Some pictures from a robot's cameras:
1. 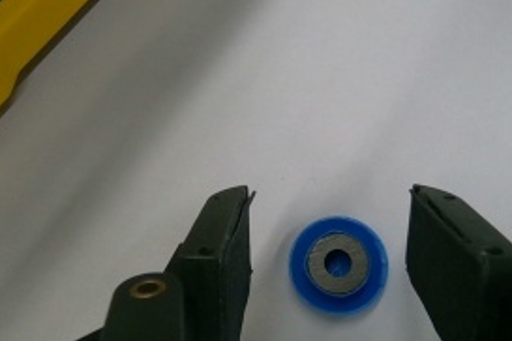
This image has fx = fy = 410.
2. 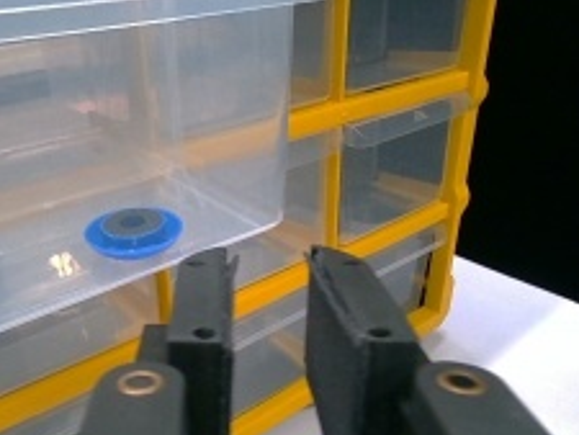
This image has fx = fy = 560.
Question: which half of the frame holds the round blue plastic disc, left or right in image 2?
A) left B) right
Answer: A

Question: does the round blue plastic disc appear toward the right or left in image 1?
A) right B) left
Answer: A

